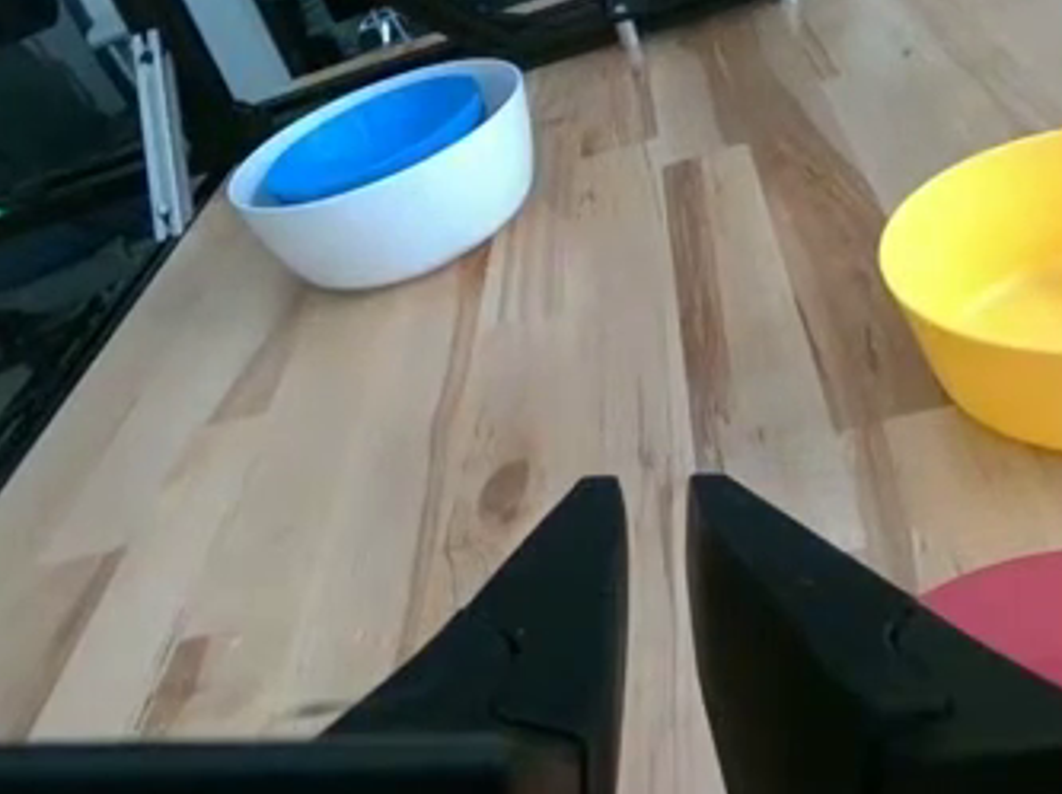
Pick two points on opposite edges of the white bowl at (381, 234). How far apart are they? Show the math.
Actual size ≈ 14.3 cm
Edge pixels: (266, 243), (528, 112)
Apparent size = √((528 − 266)² + (243 − 112)²) = 293 px
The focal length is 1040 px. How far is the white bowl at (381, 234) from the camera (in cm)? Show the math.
Depth = focal length × actual size / apparent size = 1040 × 14.3 / 293 = 50.8 cm
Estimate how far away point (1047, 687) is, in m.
0.063
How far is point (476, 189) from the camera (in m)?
0.497
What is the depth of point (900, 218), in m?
0.327
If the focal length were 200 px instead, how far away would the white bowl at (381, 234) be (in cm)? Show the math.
Depth = focal length × actual size / apparent size = 200 × 14.3 / 293 = 9.8 cm
